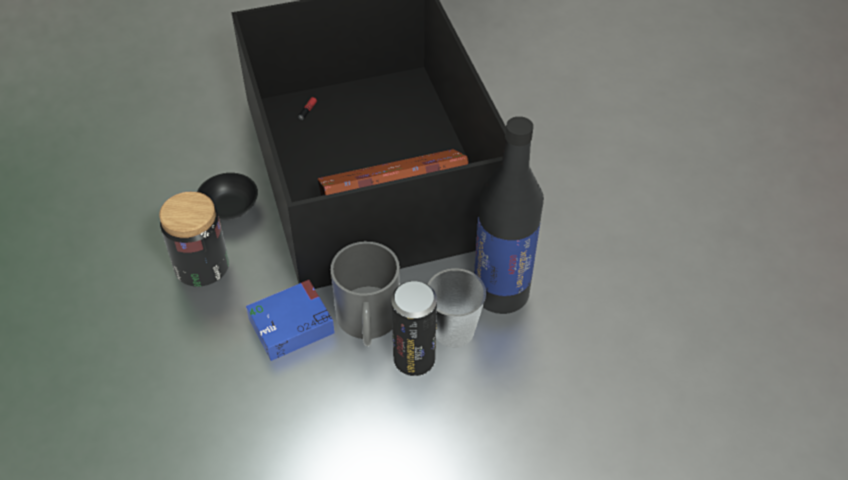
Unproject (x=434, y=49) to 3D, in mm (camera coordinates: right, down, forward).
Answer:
(16, -296, 1470)

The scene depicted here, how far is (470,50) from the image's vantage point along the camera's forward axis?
1594 millimetres

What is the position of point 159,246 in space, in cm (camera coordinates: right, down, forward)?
(-36.7, 0.9, 131.5)

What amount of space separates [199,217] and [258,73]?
360 mm

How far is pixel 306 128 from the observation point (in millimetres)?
1465

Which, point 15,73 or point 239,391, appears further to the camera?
point 15,73

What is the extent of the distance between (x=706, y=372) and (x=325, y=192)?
21.35 inches

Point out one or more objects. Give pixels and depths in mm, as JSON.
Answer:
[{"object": "mug", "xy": [364, 276], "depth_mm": 1249}, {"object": "bowl", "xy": [230, 194], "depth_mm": 1374}]

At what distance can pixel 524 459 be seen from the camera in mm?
1110

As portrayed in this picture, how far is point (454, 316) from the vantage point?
1138mm

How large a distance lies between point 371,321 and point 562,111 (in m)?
0.520

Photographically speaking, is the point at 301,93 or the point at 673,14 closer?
the point at 301,93

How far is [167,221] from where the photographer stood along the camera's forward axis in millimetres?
1190

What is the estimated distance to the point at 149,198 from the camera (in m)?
1.373

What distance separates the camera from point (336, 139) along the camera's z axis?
1450mm

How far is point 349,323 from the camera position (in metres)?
1.200

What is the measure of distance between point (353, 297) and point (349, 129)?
39.6 centimetres

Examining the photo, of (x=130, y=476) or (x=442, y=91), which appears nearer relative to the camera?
(x=130, y=476)
